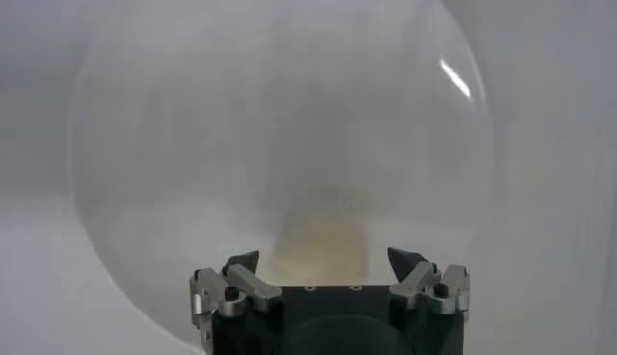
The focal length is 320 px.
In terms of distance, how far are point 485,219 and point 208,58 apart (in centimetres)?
27.5

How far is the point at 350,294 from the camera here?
6.21 inches

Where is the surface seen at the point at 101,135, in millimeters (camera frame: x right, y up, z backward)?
(-141, 32, -213)

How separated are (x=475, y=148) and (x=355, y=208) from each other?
0.403 ft

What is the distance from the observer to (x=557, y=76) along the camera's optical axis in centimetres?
29.5

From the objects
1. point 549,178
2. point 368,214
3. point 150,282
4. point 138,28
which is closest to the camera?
point 138,28

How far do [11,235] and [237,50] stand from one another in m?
0.20

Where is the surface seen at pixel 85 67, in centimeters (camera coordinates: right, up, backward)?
(-15.0, 7.7, -20.9)

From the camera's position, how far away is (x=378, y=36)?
250mm

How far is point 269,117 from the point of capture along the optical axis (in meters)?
0.24

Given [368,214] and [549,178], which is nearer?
[368,214]

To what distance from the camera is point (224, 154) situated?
235 millimetres

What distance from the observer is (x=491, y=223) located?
0.30 meters

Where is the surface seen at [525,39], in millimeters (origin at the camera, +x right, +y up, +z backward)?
(194, 130, -284)

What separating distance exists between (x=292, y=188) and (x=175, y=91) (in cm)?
11.0

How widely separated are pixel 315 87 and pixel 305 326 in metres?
0.17

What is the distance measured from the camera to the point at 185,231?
23.4cm

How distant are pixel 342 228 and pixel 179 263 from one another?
129 mm

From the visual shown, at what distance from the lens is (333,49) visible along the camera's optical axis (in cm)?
24.4

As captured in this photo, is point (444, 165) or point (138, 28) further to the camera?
point (444, 165)

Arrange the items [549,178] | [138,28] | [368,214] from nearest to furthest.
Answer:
1. [138,28]
2. [368,214]
3. [549,178]

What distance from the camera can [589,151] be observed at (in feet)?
1.02

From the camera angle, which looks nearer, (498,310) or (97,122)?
(97,122)
